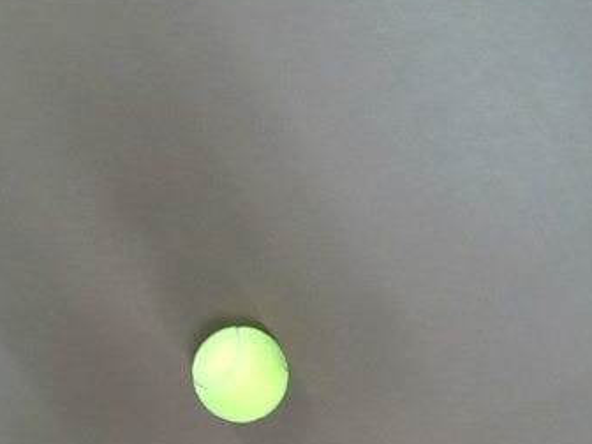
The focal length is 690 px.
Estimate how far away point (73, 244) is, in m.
0.513
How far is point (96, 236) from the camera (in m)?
0.509
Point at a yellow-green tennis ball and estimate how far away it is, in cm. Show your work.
Position in the image: (242, 370)
Opposite edges: (192, 374), (288, 374)
Size in pixels = 288 − 192 = 96 px
Actual size ≈ 6.8 cm
Distance = focal length × actual size / size in pixels = 690 × 6.8 / 96 = 48.9 cm
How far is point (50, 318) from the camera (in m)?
0.533
